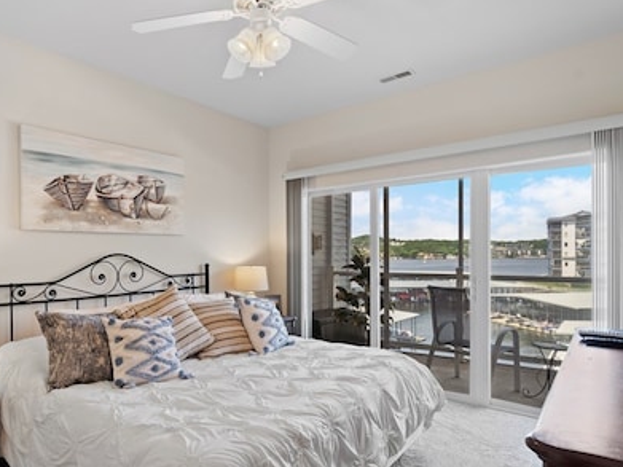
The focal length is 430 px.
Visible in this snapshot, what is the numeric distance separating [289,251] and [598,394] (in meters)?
3.40

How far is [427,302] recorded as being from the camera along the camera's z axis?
4.12m

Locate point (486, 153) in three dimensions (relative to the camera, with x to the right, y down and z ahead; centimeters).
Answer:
(134, -62, 375)

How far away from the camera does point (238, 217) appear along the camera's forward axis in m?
4.33

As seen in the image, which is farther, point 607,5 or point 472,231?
point 472,231

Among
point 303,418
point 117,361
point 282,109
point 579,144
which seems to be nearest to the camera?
point 303,418

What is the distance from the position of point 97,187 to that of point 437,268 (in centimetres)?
296

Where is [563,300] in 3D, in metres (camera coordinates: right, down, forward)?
(1.87, 0.53, 3.65)

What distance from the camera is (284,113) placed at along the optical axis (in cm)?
442

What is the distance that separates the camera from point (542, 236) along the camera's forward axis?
3714mm

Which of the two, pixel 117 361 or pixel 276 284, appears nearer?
pixel 117 361

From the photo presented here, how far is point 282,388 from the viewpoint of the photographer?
80.5 inches

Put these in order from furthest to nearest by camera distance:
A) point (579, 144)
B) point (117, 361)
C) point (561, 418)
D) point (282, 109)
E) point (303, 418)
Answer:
point (282, 109) > point (579, 144) > point (117, 361) > point (303, 418) > point (561, 418)

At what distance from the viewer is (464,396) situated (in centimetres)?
388

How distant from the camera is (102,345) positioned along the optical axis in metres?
2.07

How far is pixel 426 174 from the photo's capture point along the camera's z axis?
3.99 meters

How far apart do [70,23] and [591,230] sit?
3.75 metres

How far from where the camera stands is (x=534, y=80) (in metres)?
3.58

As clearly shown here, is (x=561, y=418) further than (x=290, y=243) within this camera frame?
No

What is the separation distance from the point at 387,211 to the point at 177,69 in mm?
2276

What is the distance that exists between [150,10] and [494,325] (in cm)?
349

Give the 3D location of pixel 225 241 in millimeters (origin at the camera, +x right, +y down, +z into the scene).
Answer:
(-873, 85, 4136)

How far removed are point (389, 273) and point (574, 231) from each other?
1.43m
